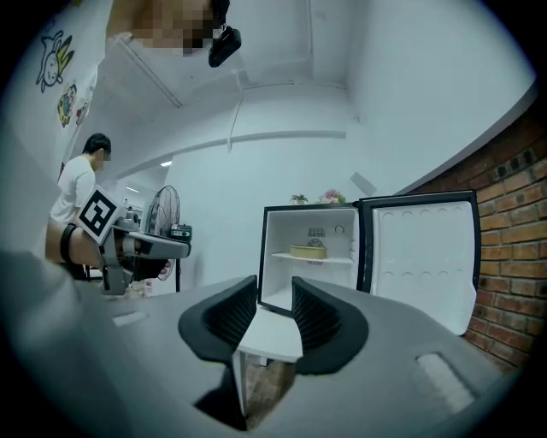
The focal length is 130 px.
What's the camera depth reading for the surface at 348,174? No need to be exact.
40 in
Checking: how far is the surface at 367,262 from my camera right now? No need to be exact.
13 in
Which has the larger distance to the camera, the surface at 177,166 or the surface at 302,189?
The surface at 177,166
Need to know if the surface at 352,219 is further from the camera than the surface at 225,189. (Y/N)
N
